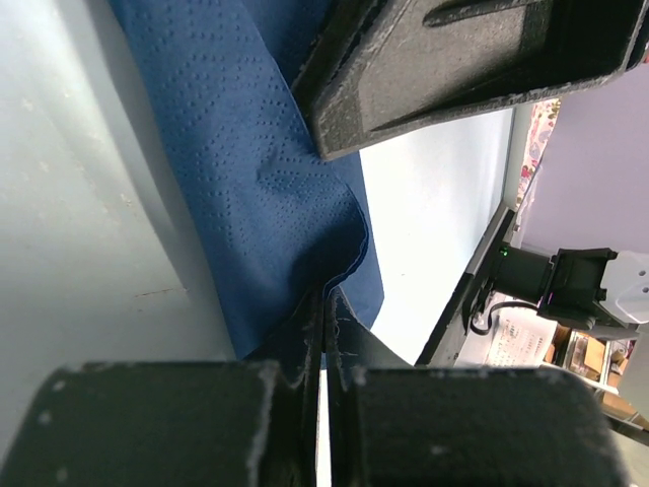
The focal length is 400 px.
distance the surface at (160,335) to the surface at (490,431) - 3.5 inches
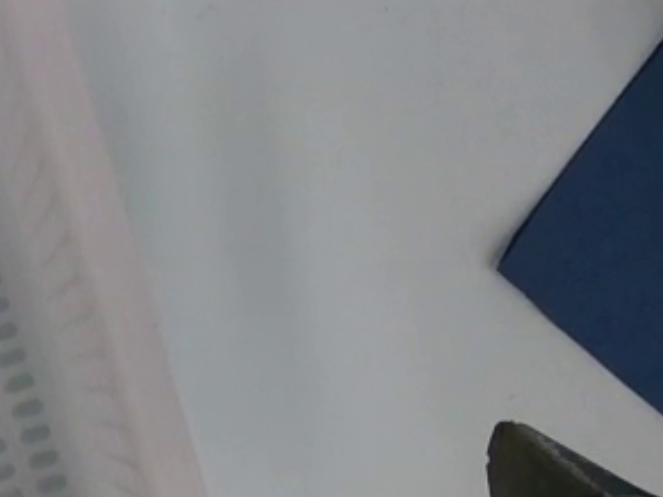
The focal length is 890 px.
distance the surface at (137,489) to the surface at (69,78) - 4.3 inches
